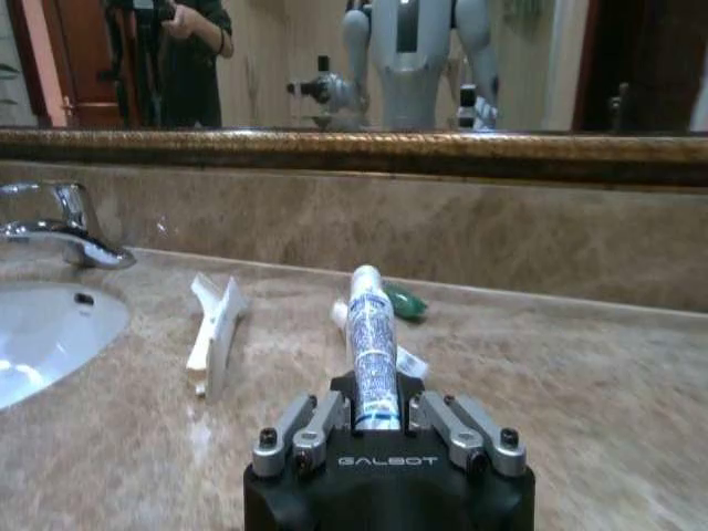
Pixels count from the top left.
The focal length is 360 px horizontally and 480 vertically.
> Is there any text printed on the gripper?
Yes, the word "GALBOT" is printed on it.
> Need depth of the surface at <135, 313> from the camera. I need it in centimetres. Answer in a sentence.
It's about 52.2 cm away.
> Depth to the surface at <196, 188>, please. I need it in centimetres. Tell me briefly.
About 65.9 cm.
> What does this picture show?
A black and silver robot gripper holds a white and blue tube over a bathroom counter with a sink, a faucet and a few small items, below a mirror reflecting a robot and a person.
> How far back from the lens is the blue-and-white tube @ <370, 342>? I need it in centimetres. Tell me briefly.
About 22.0 cm.
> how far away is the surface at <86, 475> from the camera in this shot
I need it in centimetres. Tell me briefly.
Approximately 30.1 cm.
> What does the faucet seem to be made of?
Shiny chrome-like metal
